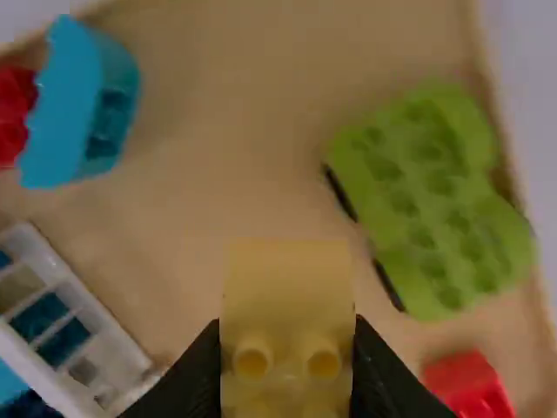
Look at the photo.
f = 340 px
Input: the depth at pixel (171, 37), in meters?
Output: 0.144 meters
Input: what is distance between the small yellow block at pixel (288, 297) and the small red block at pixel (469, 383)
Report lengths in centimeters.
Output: 13.6 centimeters
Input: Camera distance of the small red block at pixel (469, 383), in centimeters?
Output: 16.3 centimeters
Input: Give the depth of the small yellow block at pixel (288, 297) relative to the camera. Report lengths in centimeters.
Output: 8.1 centimeters
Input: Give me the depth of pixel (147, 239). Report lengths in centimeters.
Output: 16.5 centimeters
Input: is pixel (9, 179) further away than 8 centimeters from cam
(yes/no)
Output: Yes
